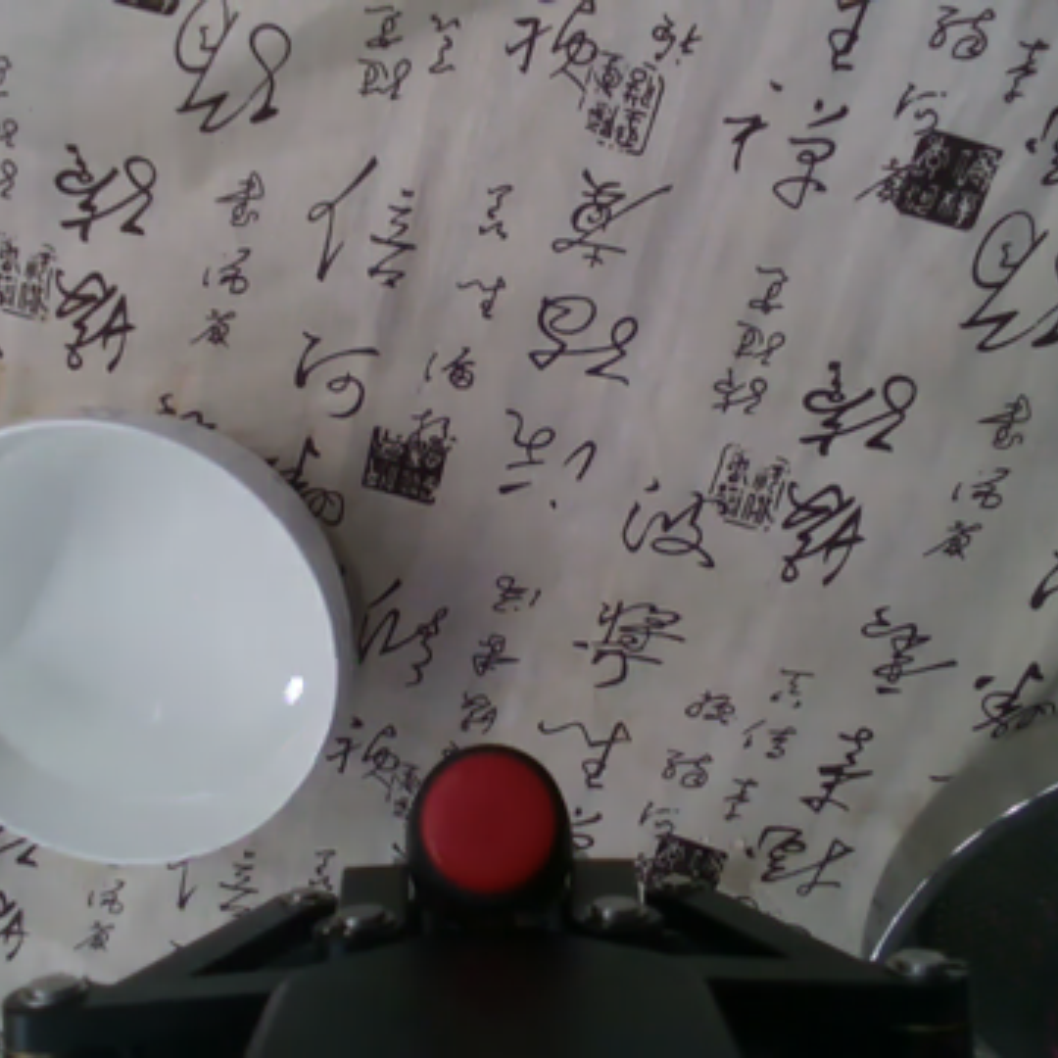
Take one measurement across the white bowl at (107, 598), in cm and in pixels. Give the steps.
Actual size ≈ 18.2 cm
Opposite edges: (110, 421), (110, 862)
Size in pixels = 862 - 421 = 441 px
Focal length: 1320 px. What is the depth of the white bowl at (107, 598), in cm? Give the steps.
Depth = focal length · actual size / size in pixels = 1320 · 18.2 / 441 = 54.5 cm
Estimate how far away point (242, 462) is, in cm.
50.3
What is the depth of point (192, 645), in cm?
56.3
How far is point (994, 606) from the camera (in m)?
0.530
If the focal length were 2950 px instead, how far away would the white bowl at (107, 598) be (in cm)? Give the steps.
Depth = focal length · actual size / size in pixels = 2950 · 18.2 / 441 = 121.7 cm
